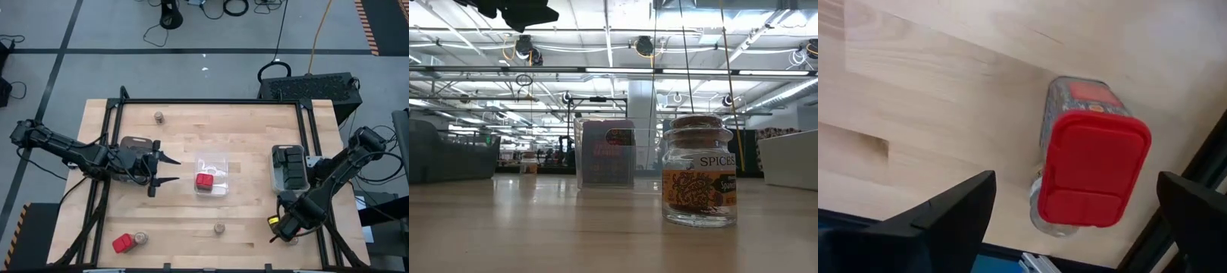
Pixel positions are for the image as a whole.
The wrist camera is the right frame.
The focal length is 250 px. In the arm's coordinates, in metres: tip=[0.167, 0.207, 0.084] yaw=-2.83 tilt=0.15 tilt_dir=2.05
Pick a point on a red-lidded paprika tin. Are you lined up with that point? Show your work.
Red-lidded paprika tin: at (1092, 167)
Going straight down, the gripper lands at: (1074, 167)
Offset right in the image ≈ 0.009 m
Offset up in the image ≈ 0.000 m
Image right, in the arm's axes = (cos(yaw), sin(yaw)) = (cos(-2.83), sin(-2.83)) = (-0.952, -0.307)
Image up, in the arm's axes = (-sin(yaw), cos(yaw)) = (0.307, -0.952)
Move = offset right × image right + offset up × image up = 0.009 × (-0.952, -0.307) + 0.000 × (0.307, -0.952) = (-0.009, -0.003) m
Target = tip + move = (0.167, 0.207) + (-0.009, -0.003) = (0.158, 0.204) m
Distance to move = √((-0.009)² + (-0.003)²) = 0.009 m
Lined up (within 0.02 m)? 0.009 < 0.02, so yes
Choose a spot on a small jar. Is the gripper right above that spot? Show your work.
Small jar: at (1040, 208)
Going straight down, the gripper lands at: (1074, 167)
Offset right in the image ≈ -0.017 m
Offset up in the image ≈ -0.026 m
Image right, in the arm's axes = (cos(yaw), sin(yaw)) = (cos(-2.83), sin(-2.83)) = (-0.952, -0.307)
Image up, in the arm's axes = (-sin(yaw), cos(yaw)) = (0.307, -0.952)
Move = offset right × image right + offset up × image up = -0.017 × (-0.952, -0.307) + (-0.026) × (0.307, -0.952) = (0.008, 0.030) m
Target = tip + move = (0.167, 0.207) + (0.008, 0.030) = (0.175, 0.237) m
Distance to move = √(0.008² + 0.030²) = 0.031 m
Lined up (within 0.02 m)? 0.031 ≥ 0.02, so no
